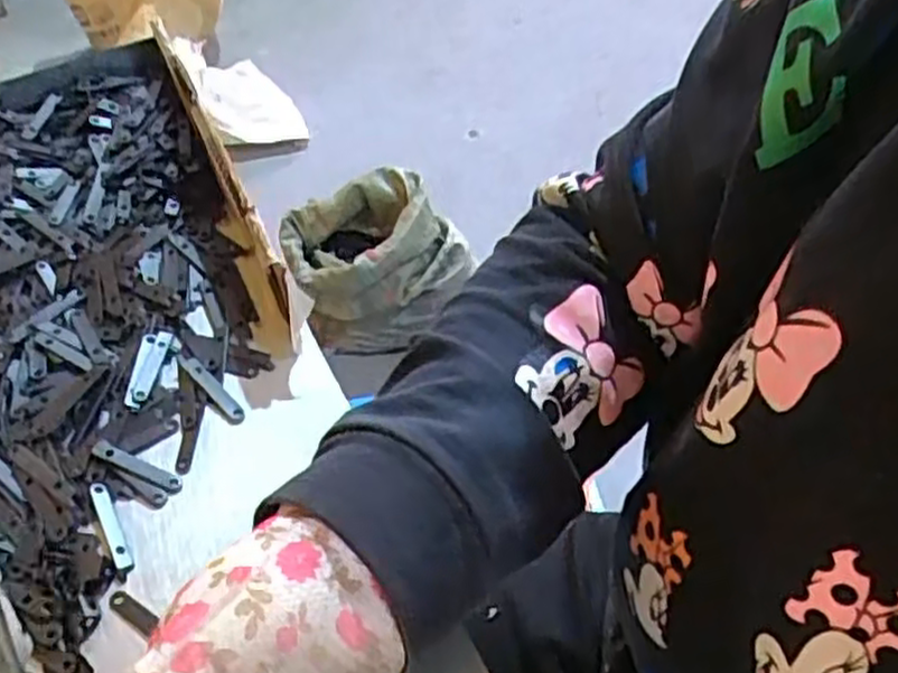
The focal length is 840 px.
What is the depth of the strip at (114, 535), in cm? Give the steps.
Edges: (96, 482), (127, 575)
True size ≈ 4.6 cm
Apparent size = √((127 − 96)² + (575 − 482)²) = 98 px
Depth = focal length × true size ÷ apparent size = 840 × 4.6 ÷ 98 = 39.4 cm
